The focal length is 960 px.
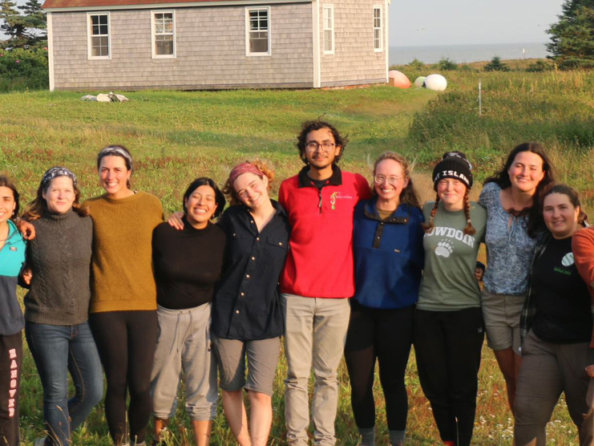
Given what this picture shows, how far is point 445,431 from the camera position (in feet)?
18.1

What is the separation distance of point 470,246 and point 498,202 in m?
0.32

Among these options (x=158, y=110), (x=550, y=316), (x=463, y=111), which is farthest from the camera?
(x=158, y=110)

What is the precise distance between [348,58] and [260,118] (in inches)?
377

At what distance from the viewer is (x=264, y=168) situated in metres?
5.53

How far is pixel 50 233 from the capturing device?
5151 millimetres

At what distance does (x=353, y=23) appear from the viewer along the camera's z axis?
1266 inches

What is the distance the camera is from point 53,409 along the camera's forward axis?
5.26 m

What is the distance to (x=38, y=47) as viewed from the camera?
151 feet

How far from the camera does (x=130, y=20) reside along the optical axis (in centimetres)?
3005

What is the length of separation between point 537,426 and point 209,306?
72.2 inches

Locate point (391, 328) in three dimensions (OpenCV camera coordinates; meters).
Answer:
(0.52, 0.58, 5.41)

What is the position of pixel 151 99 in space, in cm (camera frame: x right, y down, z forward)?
(-418, -356, 2743)

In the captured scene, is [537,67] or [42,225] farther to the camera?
[537,67]

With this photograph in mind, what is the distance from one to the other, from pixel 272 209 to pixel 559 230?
59.9 inches

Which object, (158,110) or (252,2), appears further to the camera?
(252,2)

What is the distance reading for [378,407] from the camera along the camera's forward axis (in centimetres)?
647

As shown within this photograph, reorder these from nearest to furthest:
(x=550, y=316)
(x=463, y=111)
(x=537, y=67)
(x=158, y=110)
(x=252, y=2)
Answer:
1. (x=550, y=316)
2. (x=463, y=111)
3. (x=158, y=110)
4. (x=252, y=2)
5. (x=537, y=67)

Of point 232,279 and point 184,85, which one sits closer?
point 232,279

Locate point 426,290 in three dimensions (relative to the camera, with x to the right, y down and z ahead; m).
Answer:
(0.70, 0.37, 5.37)

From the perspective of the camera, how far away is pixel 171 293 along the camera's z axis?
532 cm

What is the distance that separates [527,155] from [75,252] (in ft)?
8.15

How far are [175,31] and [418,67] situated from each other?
746 inches
